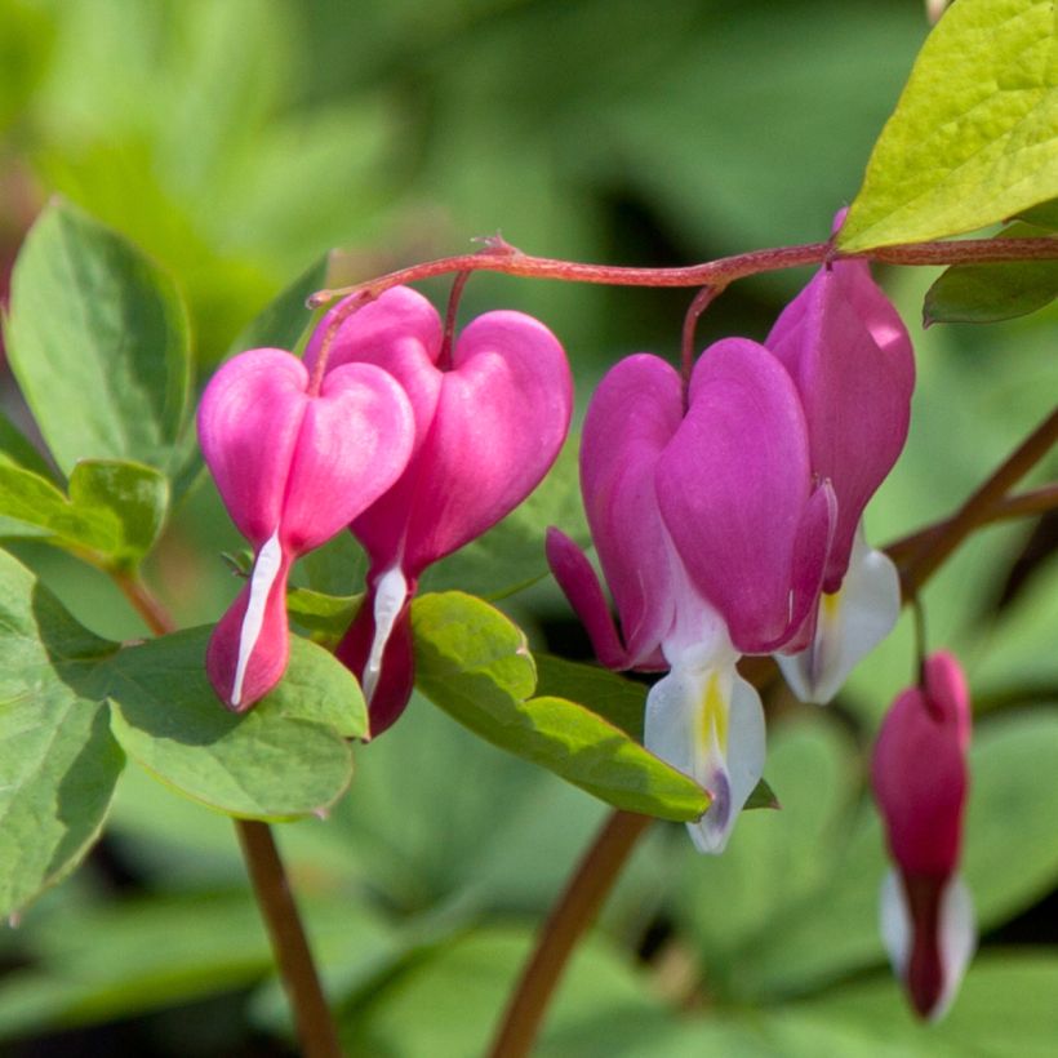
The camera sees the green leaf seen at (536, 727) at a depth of 6.4 inches.
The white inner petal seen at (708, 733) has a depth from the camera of 6.5 inches.
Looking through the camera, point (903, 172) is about 5.9 inches away.
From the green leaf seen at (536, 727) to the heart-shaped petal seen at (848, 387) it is 1.2 inches.
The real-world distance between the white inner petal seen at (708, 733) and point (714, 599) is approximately 0.4 inches.
